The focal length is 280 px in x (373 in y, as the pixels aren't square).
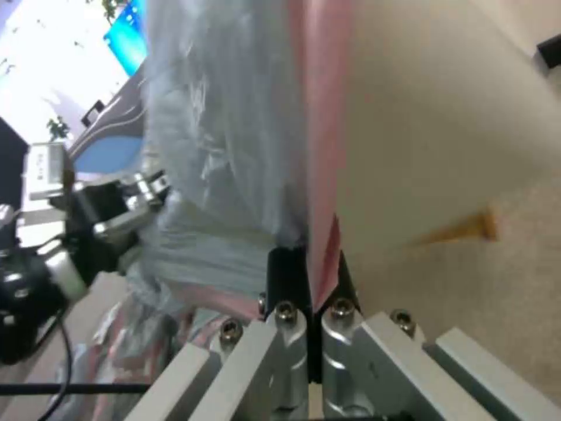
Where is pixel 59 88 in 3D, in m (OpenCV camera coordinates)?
(-3.783, -1.590, 4.832)

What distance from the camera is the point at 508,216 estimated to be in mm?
529

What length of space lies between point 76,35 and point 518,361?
248.59 inches

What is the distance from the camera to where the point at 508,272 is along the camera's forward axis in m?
0.480

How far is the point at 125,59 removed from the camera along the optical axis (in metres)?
5.241

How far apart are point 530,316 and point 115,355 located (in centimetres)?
103.4

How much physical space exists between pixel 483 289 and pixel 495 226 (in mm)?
107

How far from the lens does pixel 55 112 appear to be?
485.4 cm

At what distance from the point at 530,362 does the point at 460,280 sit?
0.133m

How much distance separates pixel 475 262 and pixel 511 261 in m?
0.051

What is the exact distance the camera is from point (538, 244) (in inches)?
18.84

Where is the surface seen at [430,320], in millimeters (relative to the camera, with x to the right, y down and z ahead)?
(272, 146, 511)

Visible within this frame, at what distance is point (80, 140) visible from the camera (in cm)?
492.0

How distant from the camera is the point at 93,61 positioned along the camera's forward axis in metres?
5.015

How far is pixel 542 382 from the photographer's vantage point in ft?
1.285

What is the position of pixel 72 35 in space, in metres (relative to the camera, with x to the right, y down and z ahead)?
(-3.534, -2.249, 4.793)

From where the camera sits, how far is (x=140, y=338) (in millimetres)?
889
